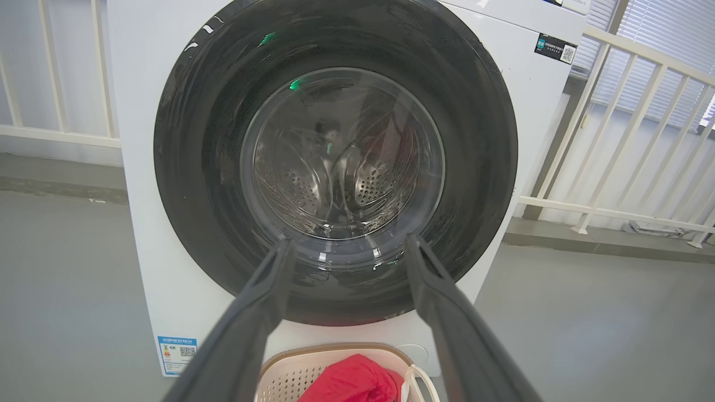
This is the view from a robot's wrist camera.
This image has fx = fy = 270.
Operator: What is the distance between the camera and the white railing at (631, 128) in millimeters?
Robot: That's 1148 mm.
Operator: So how far away from us is the steel drum at (341, 184) in this picture in millimeters?
Robot: Around 412 mm.
Operator: Which of the spot at (646, 357) and the spot at (558, 203) is at the front, depth-wise?
Robot: The spot at (646, 357) is nearer the lens.
Operator: Looking at this photo, what's the depth of the spot at (236, 130) in millimeters?
Robot: Around 340 mm.
Operator: Camera-wise, the spot at (652, 170) or the spot at (462, 39), which is closer?
Robot: Looks like the spot at (462, 39).
Operator: How far off is the spot at (181, 66) from whoever took this picture in millimeters?
Robot: I'd say 282 mm.
Operator: Give the depth of the spot at (163, 91) relative to the camera. [millimeters]
Robot: Somewhere near 289 mm.
Operator: How far would I have to move to get from the spot at (558, 203) to the white railing at (631, 128) in a straight line in millimeters?
Robot: That's roughly 441 mm.
